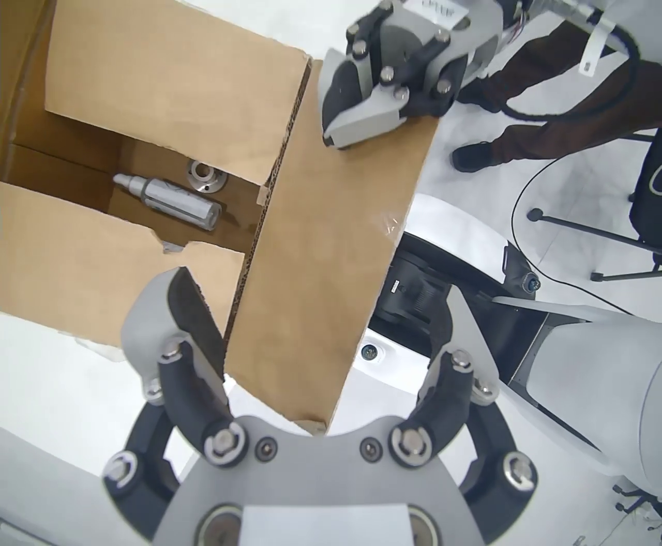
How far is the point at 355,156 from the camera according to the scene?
7.24 inches

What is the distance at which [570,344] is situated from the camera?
380 millimetres

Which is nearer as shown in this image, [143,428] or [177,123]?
[143,428]

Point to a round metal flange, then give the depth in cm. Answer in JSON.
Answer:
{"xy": [204, 172], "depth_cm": 34.1}

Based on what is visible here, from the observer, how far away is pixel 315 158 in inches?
7.87

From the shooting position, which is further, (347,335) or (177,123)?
(177,123)

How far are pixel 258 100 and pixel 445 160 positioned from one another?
105.5 cm

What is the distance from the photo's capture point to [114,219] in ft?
0.667

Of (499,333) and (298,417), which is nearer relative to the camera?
(298,417)

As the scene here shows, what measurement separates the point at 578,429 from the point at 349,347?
1.343 feet

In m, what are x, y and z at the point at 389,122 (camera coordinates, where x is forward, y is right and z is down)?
(0.153, 0.042, -0.096)

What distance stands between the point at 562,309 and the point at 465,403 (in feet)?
1.926

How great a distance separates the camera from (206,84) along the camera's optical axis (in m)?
0.212

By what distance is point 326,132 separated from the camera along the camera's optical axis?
0.154m

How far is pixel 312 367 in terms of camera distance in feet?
0.660

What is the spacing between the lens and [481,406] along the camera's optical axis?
0.076 metres

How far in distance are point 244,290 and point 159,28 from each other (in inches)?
9.45

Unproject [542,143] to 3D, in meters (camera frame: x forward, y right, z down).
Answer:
(0.759, 0.723, -0.432)

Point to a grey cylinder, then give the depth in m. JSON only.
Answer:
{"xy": [165, 199], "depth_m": 0.301}
